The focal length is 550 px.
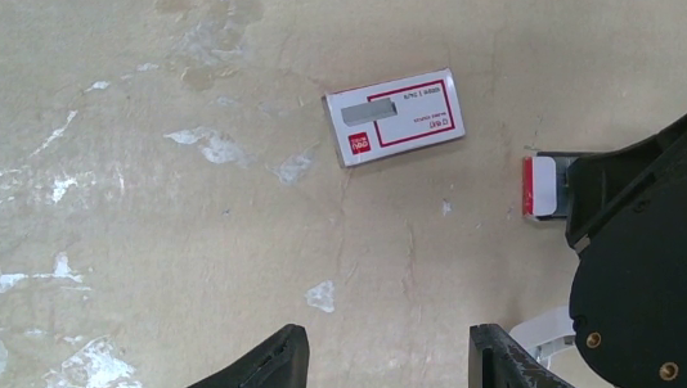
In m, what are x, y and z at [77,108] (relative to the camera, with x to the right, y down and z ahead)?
(-0.122, -0.039, 0.280)

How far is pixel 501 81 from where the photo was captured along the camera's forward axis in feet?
1.04

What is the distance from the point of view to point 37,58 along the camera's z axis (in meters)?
0.28

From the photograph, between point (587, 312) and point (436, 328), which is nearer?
point (587, 312)

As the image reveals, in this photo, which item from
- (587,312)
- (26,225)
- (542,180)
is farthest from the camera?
(542,180)

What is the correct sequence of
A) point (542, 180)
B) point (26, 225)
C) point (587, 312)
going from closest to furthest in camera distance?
point (587, 312) < point (26, 225) < point (542, 180)

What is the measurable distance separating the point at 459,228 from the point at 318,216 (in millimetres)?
81

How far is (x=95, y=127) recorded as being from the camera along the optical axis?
28.1 centimetres

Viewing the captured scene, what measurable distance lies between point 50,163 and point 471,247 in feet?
0.71

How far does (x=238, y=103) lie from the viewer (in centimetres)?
29.2

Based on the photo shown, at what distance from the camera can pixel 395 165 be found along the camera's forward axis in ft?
1.00

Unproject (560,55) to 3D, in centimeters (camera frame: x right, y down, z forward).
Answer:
(13.0, -8.3, 32.4)

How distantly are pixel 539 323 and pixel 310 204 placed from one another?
134 mm

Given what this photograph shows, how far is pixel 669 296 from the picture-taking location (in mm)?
112

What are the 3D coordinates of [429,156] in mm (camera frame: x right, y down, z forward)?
(48, -21, 309)

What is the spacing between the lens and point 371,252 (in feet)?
0.99

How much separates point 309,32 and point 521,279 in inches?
7.21

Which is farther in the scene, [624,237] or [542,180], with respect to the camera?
[542,180]

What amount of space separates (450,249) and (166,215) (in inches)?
5.94

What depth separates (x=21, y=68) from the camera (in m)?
0.28

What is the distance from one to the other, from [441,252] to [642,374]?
20.1cm

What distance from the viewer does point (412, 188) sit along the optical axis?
30.8cm

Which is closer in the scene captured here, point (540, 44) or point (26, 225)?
point (26, 225)
